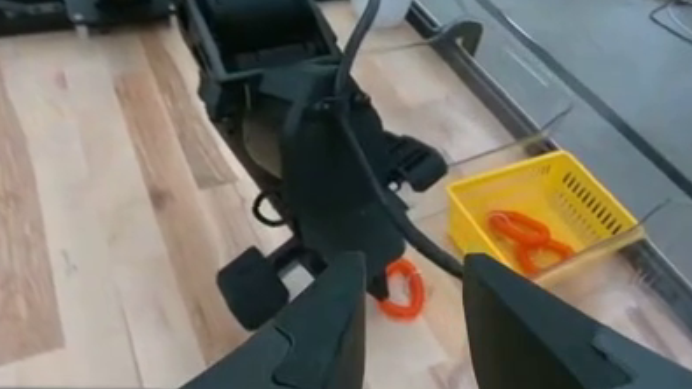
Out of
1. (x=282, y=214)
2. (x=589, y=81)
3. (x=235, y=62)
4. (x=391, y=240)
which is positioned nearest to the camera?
(x=235, y=62)

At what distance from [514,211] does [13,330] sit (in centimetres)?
44.5

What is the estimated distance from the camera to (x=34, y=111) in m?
0.571

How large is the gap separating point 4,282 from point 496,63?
1.851ft

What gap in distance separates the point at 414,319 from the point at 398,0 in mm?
443

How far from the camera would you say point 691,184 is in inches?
79.62

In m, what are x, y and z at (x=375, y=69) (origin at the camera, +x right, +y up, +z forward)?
(0.037, 0.157, 0.706)

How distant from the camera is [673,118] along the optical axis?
7.532ft

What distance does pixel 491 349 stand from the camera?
0.291ft

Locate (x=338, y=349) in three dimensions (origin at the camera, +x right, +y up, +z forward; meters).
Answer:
(-0.001, -0.019, 0.069)

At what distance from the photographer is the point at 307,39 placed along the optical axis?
1.130 ft

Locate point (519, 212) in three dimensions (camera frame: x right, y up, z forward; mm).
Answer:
(175, -18, 569)

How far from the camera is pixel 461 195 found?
0.521 meters

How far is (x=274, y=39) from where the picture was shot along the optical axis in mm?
336

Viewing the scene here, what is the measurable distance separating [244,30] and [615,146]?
208.8 centimetres

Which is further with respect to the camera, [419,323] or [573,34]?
[573,34]

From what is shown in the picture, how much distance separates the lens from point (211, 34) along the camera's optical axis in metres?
0.320

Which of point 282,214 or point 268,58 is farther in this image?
point 282,214

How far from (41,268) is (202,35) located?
0.258 m

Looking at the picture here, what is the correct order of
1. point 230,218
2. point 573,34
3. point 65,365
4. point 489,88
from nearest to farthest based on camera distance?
point 65,365 < point 230,218 < point 489,88 < point 573,34

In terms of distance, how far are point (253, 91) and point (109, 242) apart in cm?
23.9

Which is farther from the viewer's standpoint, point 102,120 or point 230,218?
point 102,120

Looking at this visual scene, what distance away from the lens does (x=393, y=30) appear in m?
0.772
